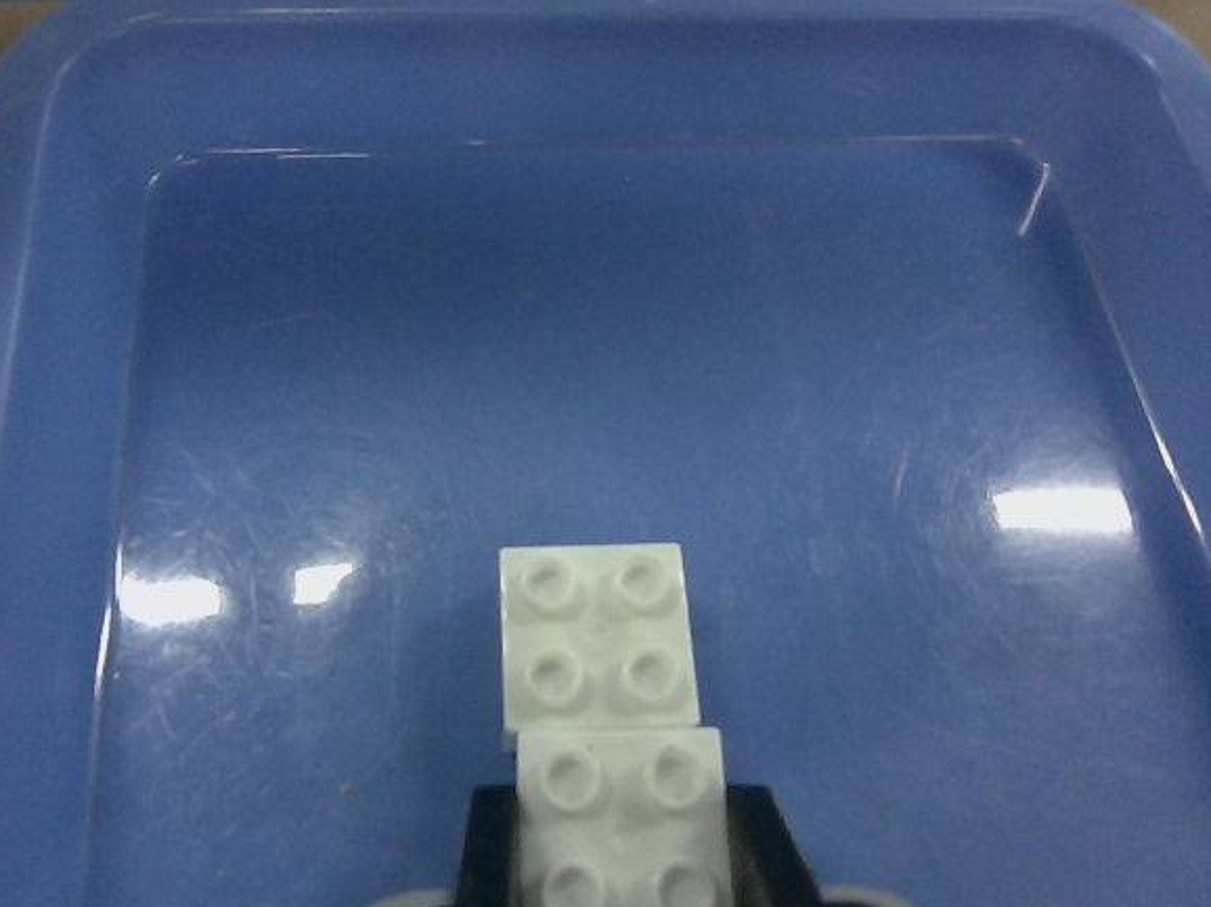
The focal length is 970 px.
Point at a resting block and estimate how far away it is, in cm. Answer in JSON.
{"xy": [598, 637], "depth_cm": 16.3}
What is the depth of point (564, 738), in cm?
15.2
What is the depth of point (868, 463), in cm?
20.4
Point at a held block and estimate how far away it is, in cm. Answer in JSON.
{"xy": [625, 841], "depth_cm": 14.7}
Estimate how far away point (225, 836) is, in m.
0.165
